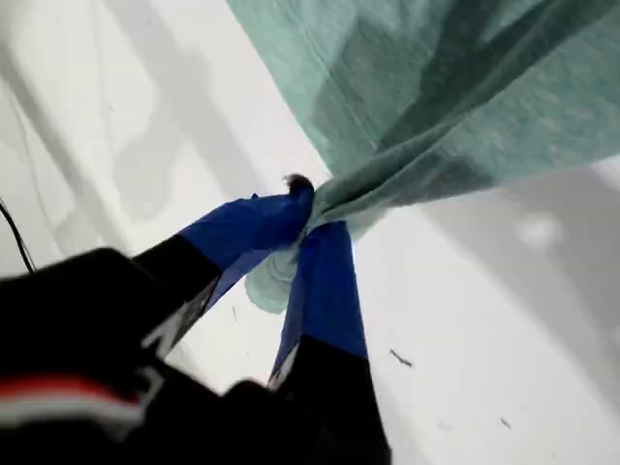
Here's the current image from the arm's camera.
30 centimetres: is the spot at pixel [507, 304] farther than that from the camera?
Nope
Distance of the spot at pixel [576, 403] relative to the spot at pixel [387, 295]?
The distance is about 7.7 centimetres.
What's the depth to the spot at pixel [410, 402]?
The camera is 22.1 centimetres from the spot at pixel [410, 402].
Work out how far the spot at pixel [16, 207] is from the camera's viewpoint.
42.5 centimetres, roughly.
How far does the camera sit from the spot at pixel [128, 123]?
Its depth is about 26.6 centimetres.
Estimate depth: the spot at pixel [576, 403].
Estimated at 16.9 centimetres.
